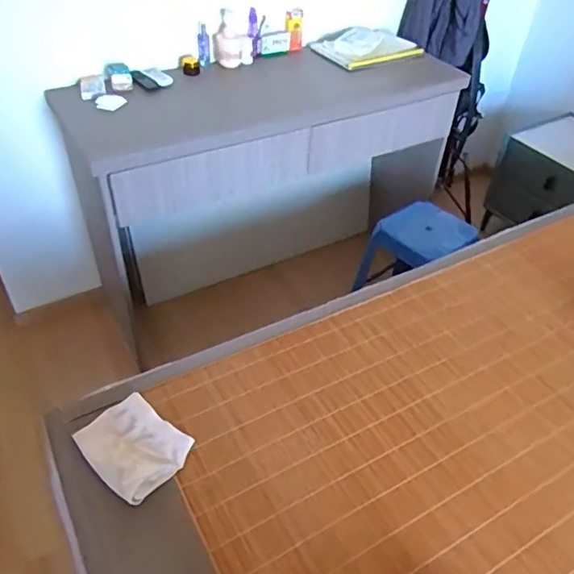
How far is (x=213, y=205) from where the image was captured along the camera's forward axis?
1590mm

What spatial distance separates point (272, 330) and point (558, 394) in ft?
2.005

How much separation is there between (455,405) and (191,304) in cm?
134.3

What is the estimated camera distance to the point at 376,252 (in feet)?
6.101

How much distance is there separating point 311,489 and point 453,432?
301 millimetres

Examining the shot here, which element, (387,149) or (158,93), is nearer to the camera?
(158,93)

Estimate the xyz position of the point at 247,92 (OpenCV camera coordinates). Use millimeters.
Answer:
(-127, -634, 1770)

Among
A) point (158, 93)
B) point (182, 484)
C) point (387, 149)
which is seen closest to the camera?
point (182, 484)

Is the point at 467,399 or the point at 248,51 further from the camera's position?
the point at 248,51

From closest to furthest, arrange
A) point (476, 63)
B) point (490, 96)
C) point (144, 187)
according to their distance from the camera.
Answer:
point (144, 187)
point (476, 63)
point (490, 96)

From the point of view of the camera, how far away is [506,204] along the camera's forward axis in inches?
93.41

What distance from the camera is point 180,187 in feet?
4.882

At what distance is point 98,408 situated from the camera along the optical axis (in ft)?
3.423

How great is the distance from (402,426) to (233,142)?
0.868 meters

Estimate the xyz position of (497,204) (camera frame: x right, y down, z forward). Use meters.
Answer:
(0.928, -0.364, 2.392)

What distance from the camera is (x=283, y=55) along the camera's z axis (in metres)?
1.832

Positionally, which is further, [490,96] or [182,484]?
[490,96]

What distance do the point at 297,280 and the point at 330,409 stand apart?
1.147m

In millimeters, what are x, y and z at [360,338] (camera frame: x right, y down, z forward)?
(163, 113, 1203)

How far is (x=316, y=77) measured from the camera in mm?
1813

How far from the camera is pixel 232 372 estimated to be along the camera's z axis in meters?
1.121

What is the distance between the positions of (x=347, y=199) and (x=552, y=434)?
140.5 cm

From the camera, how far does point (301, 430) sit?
102.5 centimetres
